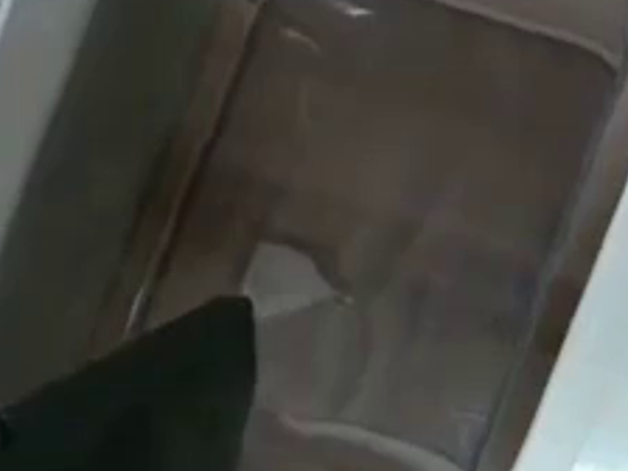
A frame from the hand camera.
In the actual world, the spot at x=214, y=264 is how far from the spot at x=121, y=262?
0.03 m
In the actual world, the spot at x=374, y=379 is how far from the spot at x=4, y=65?
0.12 m
In the actual world, the spot at x=29, y=405 is how far from the spot at x=217, y=335?
0.02 m
Estimate the distance from the camera to the spot at x=214, y=264.
0.28 m
Which of the spot at x=4, y=65 and the spot at x=374, y=379 is at the front, depth-wise?
the spot at x=4, y=65
The spot at x=217, y=335 is how far from the camera?
0.10 m
